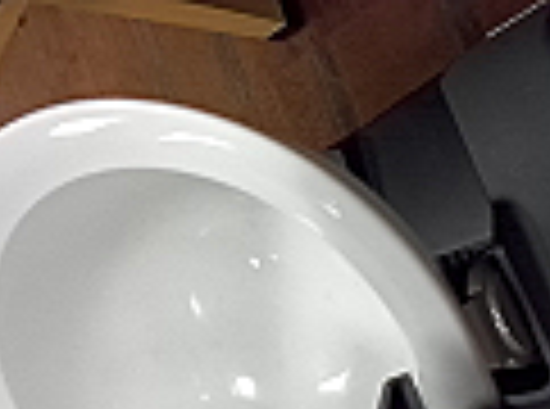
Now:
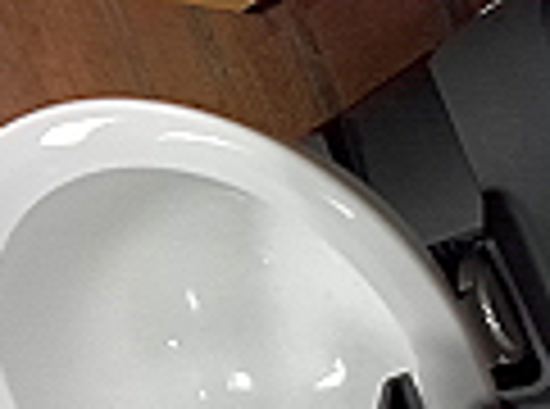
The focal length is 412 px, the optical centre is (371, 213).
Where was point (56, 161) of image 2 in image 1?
moved
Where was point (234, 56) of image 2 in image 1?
[257, 80]
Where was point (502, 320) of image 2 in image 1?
[511, 325]
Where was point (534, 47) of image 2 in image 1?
[538, 66]
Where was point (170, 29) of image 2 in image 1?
[198, 55]
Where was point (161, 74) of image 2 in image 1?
[188, 97]
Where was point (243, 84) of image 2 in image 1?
[265, 105]
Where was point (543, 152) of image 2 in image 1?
[548, 164]
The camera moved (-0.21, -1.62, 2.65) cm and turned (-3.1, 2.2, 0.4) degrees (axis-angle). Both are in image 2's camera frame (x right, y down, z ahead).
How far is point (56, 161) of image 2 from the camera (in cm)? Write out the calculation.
In image 1: it moved, so can't triangulate
Depth by eye ~ 14.5 cm
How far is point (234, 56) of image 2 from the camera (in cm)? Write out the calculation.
In image 1: (257, 80)
Lens distortion: small
Corrected for the turn = (257, 80) rotated by (3.1, -2.2, -0.4) degrees = (236, 54)
Shift in x = 236 - 234 = 2 px, too small to triangulate
Depth by eye ~ 100.0 cm
